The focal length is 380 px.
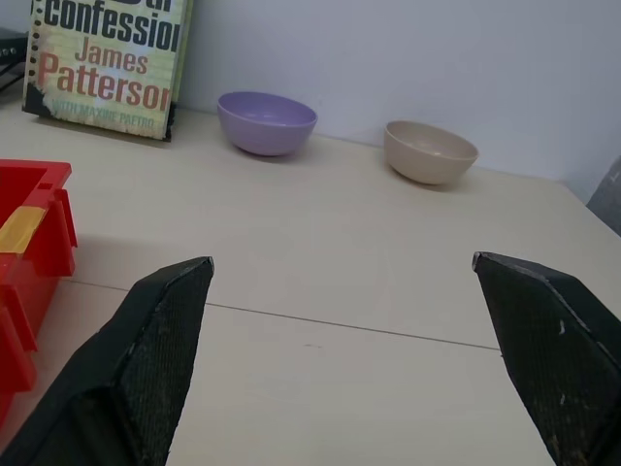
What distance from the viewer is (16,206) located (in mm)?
243

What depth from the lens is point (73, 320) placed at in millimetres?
241

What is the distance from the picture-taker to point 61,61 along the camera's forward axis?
0.444 meters

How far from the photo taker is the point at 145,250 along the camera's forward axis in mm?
310

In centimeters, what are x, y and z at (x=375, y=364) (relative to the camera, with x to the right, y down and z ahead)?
(4.9, 9.1, 26.5)

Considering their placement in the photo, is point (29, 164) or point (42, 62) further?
point (42, 62)

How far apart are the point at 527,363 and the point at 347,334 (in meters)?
0.211

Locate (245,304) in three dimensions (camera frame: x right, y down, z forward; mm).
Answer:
(-45, 53, 287)

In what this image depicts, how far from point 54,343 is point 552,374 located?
0.828 feet

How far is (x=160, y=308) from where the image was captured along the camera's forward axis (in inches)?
2.75

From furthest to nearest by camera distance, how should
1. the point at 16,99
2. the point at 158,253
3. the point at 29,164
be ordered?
1. the point at 16,99
2. the point at 158,253
3. the point at 29,164

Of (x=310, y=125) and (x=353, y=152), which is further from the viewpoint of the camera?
(x=353, y=152)

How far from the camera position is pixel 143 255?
30.5cm

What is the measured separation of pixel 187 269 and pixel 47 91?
489mm

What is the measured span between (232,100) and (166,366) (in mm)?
509

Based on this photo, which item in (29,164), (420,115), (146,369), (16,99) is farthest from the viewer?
(420,115)

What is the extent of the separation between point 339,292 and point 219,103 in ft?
1.011

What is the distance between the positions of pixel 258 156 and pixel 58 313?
0.319 m

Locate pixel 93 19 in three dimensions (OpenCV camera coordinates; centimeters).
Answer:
(-24.6, -24.8, 44.0)

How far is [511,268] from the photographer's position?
8.6 cm

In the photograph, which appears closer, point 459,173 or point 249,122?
point 249,122

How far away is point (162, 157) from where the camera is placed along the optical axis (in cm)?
45.4

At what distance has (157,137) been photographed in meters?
0.463
